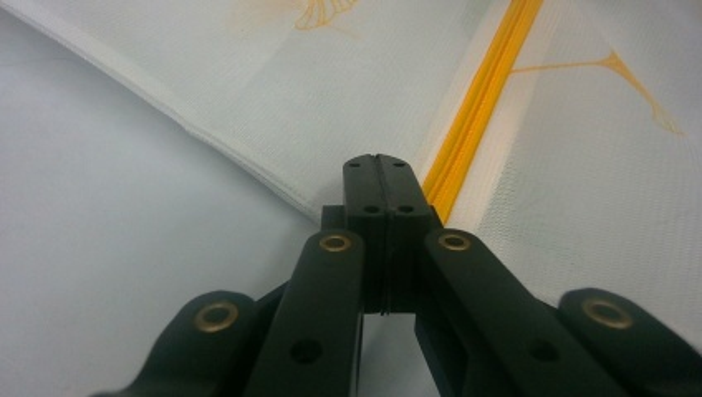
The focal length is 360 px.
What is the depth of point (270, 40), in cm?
14.0
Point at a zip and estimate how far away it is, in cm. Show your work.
Position in the image: (482, 108)
Endpoints: (464, 99), (493, 111)
Span in the image = sqrt((493 - 464)^2 + (111 - 99)^2) = 31 px
Physical span ≈ 1.1 cm
Distance from the camera = focal length * physical span / span in the image = 360 * 1.1 / 31 = 12.8 cm
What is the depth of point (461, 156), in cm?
11.5
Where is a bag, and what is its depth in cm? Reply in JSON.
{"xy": [331, 91], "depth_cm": 12.5}
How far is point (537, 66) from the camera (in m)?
0.144
